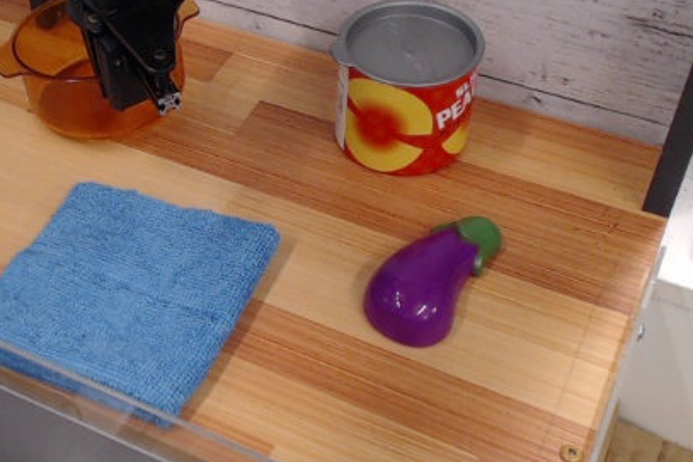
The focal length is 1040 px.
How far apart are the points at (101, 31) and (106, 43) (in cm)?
3.1
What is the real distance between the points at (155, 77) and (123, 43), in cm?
2.6
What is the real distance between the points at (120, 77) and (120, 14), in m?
0.031
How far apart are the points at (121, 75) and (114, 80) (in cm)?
0.4
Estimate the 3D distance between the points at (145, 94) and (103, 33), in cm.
3.4
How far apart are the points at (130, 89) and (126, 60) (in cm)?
3.0
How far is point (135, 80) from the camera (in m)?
0.471
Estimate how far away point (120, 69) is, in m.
0.447
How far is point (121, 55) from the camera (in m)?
0.441
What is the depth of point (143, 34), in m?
0.424
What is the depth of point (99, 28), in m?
0.469
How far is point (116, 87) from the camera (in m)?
0.458
